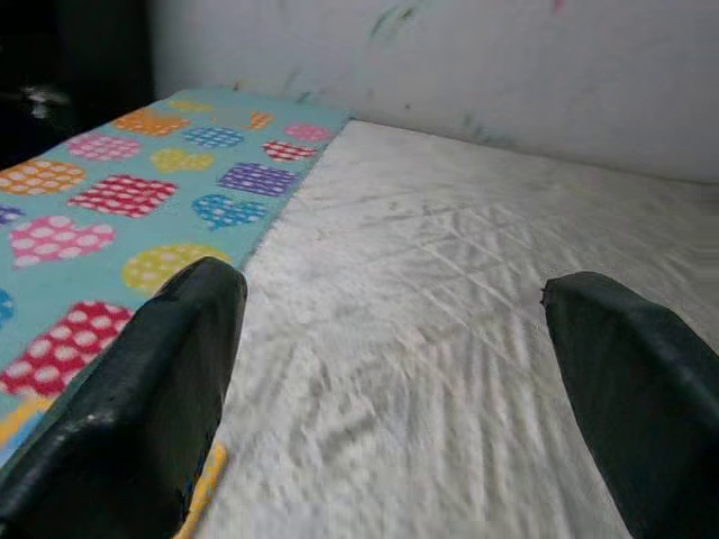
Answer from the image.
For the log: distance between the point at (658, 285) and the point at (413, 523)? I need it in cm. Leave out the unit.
64.3
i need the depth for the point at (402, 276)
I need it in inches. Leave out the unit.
26.8
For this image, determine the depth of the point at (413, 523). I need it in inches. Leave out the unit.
14.5
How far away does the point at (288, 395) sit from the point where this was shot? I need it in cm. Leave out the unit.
46.4
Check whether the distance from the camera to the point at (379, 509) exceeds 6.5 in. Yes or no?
yes
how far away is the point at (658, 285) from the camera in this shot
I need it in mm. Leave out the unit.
777
